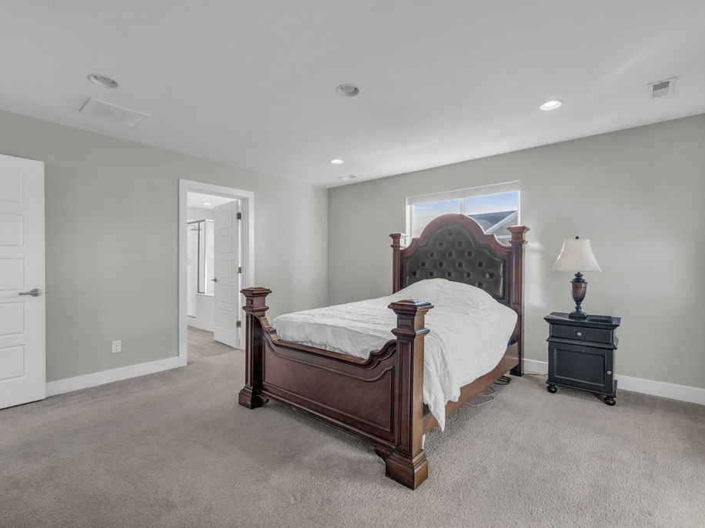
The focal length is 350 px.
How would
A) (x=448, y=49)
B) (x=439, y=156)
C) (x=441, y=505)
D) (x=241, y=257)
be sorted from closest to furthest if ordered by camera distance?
(x=441, y=505) → (x=448, y=49) → (x=439, y=156) → (x=241, y=257)

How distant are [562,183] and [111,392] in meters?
4.75

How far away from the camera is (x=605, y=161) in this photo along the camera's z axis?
325 centimetres

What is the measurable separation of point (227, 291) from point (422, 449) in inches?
147

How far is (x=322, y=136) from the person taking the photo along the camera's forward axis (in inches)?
134

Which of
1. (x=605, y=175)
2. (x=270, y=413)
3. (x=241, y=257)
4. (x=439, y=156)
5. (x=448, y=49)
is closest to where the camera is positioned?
(x=448, y=49)

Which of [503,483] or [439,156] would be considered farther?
[439,156]

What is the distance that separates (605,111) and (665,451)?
8.19 ft

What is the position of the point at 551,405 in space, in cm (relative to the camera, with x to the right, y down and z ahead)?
(164, 117, 284)

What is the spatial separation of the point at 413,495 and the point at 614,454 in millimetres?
1338

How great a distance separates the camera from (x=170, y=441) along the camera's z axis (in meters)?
2.33

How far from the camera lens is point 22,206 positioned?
2920 millimetres

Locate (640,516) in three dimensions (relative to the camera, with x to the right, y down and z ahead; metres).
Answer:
(1.33, 1.16, 1.57)

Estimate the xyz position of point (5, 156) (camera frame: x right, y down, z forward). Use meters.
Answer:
(-2.73, -0.85, 2.85)

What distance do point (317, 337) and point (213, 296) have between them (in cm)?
346

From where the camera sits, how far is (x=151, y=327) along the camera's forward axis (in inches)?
150

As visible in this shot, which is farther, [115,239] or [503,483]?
[115,239]

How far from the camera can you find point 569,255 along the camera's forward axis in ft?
9.93

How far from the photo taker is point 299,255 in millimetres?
5334

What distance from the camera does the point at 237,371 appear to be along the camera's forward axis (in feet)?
12.7

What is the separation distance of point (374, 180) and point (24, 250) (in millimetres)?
3883

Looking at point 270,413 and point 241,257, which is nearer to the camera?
point 270,413

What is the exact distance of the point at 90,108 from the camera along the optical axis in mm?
2847
